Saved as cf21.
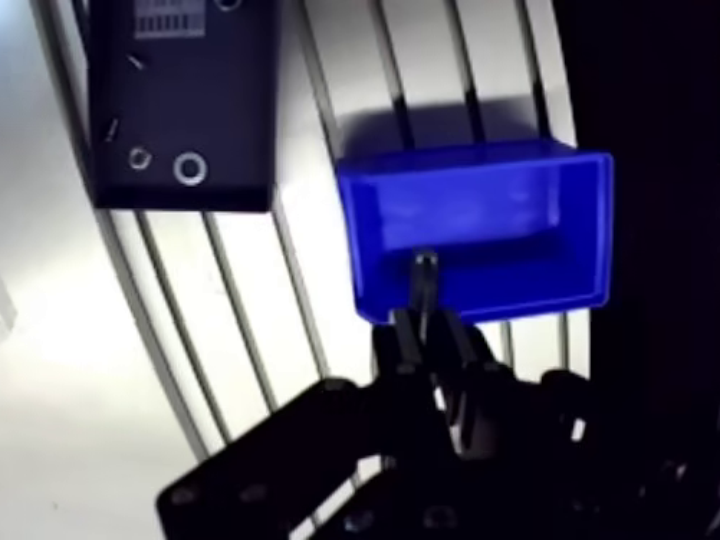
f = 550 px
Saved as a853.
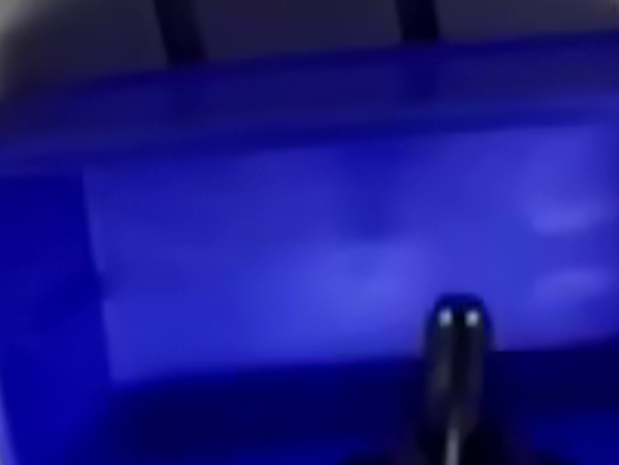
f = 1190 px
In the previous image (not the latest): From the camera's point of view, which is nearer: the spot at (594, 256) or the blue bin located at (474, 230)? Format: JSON {"estimate": "spot at (594, 256)"}
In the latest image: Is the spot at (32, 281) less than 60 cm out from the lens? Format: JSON {"estimate": true}
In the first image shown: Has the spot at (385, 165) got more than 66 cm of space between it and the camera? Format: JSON {"estimate": false}
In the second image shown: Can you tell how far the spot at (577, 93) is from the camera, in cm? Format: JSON {"estimate_cm": 18.7}
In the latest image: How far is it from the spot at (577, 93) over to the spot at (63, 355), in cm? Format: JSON {"estimate_cm": 12.8}
